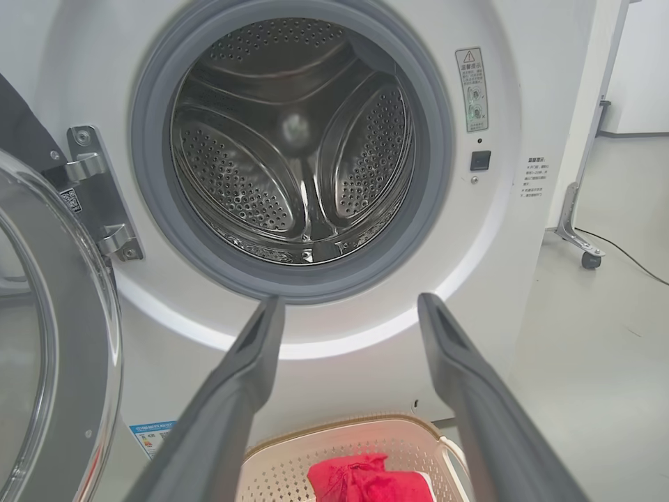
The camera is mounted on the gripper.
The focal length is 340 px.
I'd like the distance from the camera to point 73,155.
Approximately 30.2 centimetres

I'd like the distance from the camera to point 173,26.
Approximately 27.9 centimetres

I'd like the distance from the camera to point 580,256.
Approximately 105.8 centimetres

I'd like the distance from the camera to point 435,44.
Approximately 30.1 centimetres

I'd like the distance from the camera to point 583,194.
Approximately 154.3 centimetres

